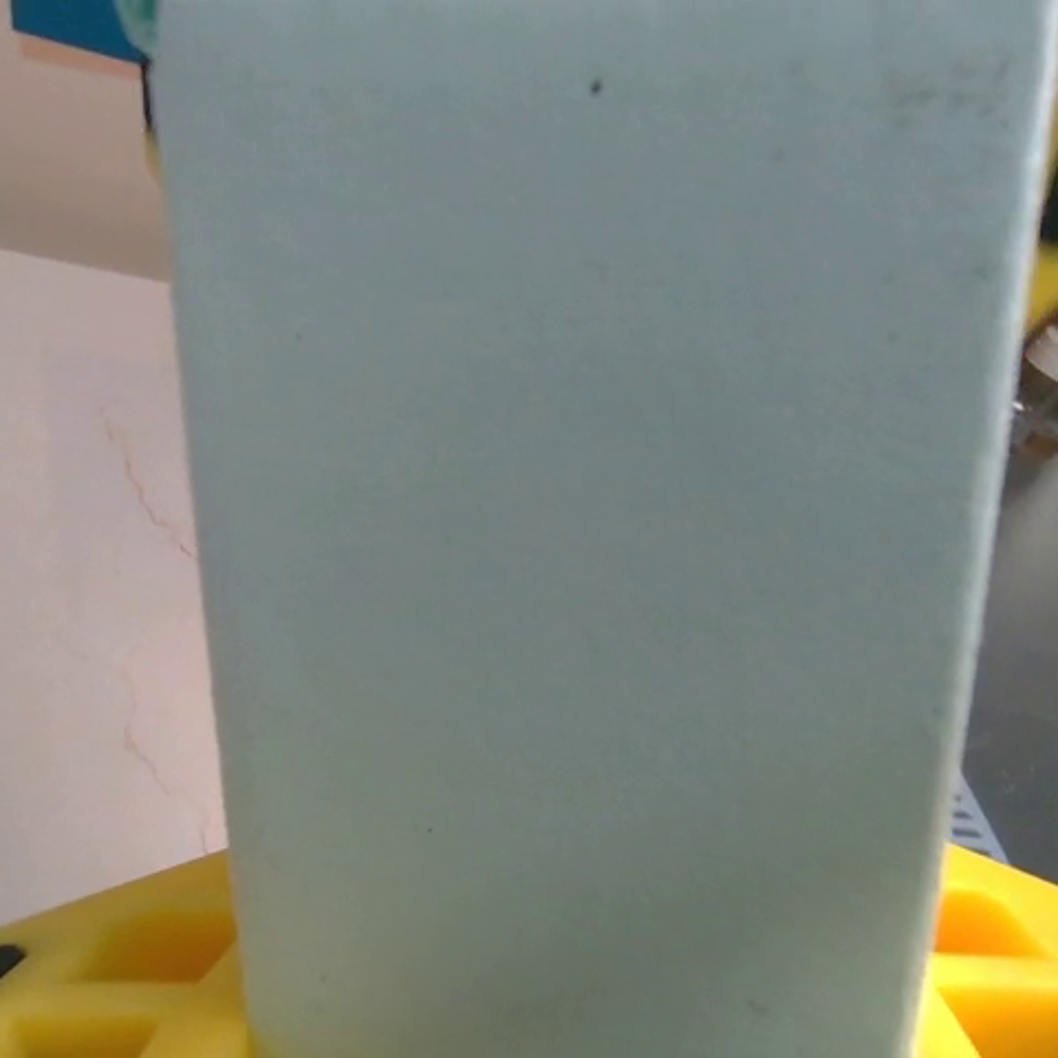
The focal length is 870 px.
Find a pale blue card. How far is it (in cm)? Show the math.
Pixel: (591, 554)
Endpoints: (197, 529), (995, 529)
Apparent size = 995 - 197 = 798 px
Physical size ≈ 4.3 cm
Depth = focal length × physical size / apparent size = 870 × 4.3 / 798 = 4.7 cm
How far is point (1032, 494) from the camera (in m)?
0.788
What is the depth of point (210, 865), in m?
0.076
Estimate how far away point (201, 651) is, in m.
0.394
